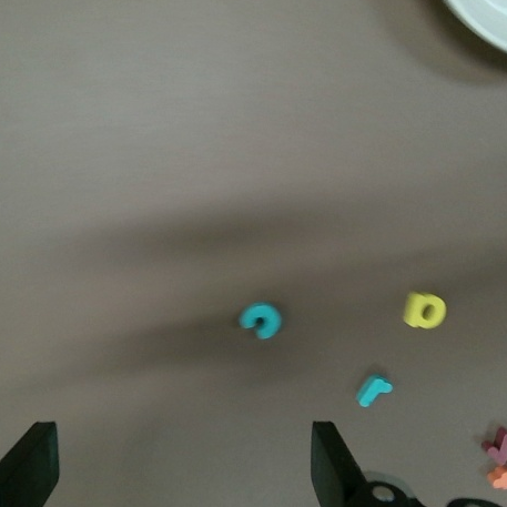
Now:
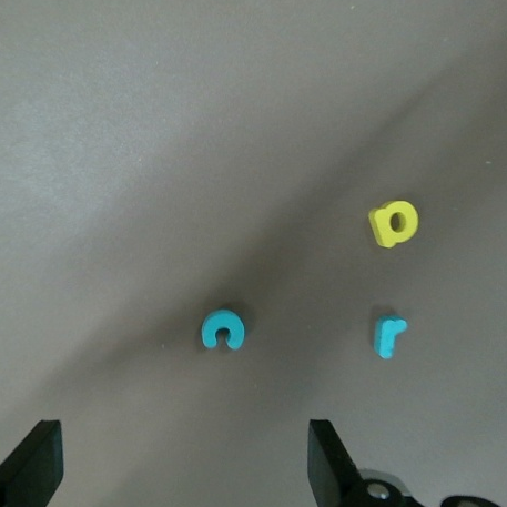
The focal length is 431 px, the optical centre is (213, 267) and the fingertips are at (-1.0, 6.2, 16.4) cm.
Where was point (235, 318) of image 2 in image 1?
[276, 316]
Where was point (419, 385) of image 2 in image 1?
[374, 440]
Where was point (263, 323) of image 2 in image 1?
[292, 330]
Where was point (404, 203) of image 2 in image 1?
[440, 301]
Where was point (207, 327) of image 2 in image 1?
[252, 311]
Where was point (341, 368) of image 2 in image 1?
[326, 396]
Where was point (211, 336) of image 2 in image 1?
[249, 320]
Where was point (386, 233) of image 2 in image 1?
[415, 315]
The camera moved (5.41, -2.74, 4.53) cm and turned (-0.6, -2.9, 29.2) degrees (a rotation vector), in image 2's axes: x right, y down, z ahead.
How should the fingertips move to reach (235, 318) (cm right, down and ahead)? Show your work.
In image 1: (276, 316)
Lens distortion: small
With the camera's turn undone = (276, 316) rotated by (0.6, 2.9, -29.2) degrees = (312, 269)
Parallax in x = 312 - 235 = 77 px
Pixels from centre = 312 - 213 = 99 px
Depth = (focal length * move right - pixels from centre * move ahead) / parallax = (431 * 5.41 - 99 * 4.53) / 77 = (2331.71 - 448.47) / 77 = 1883.24 / 77 = 24.5 cm
Right of the camera = (x - centre x) * depth / focal length = (235 - 213) * 24.5 / 431 = 1.3 cm
Down from the camera = (y - centre y) * depth / focal length = (318 - 267) * 24.5 / 431 = 2.9 cm
From the fingertips = (right, down, depth) - fingertips = (1.3, 2.9, 24.5) - (-1.0, 6.2, 16.4) = (2.3, -3.3, 8.1) cm
Would the fingertips close on that exact spot? no
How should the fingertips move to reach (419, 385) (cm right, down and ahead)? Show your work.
In image 1: (374, 440)
Lens distortion: small
With the camera's turn undone = (374, 440) rotated by (0.6, 2.9, -29.2) degrees = (463, 331)
Parallax in y = 331 - 385 = -54 px
Pixels from centre = 331 - 267 = 64 px
Depth = (focal length * move down - pixels from centre * move ahead) / parallax = (431 * (-2.74) - 64 * 4.53) / (-54) = (-1180.94 - 289.92) / (-54) = -1470.86 / (-54) = 27.2 cm
Right of the camera ~ 13.2 cm
Down from the camera ~ 7.5 cm
From the fingertips = (right, down, depth) - fingertips = (13.2, 7.5, 27.2) - (-1.0, 6.2, 16.4) = (14.2, 1.3, 10.8) cm
Would the fingertips close on that exact spot? no
